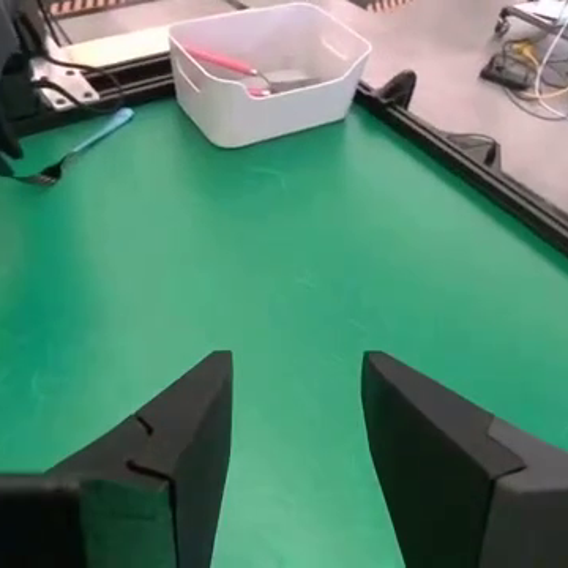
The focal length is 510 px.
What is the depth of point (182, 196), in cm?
49.9
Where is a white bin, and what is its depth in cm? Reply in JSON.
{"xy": [286, 37], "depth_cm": 63.5}
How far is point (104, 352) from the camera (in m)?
0.375
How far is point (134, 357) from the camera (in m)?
0.374
